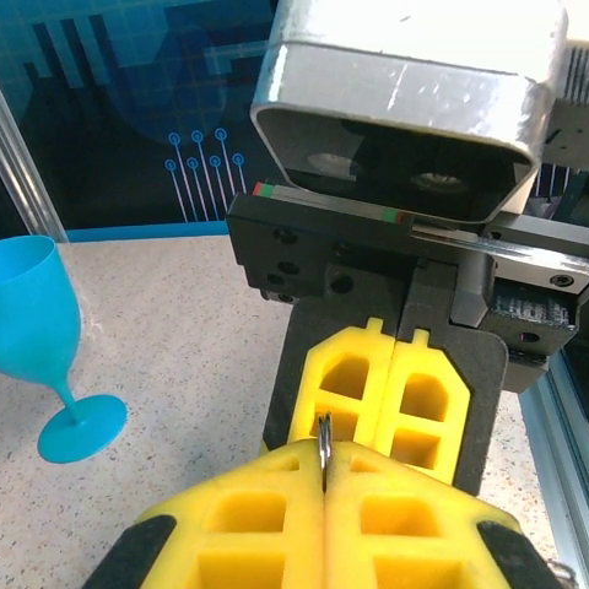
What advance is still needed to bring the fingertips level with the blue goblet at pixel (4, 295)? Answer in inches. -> around 7.6 in
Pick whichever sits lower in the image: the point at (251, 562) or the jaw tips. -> the point at (251, 562)
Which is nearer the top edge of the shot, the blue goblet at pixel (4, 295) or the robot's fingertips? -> the blue goblet at pixel (4, 295)
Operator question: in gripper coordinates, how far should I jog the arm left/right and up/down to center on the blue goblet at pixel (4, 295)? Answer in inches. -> left: 7.9 in / down: 2.4 in
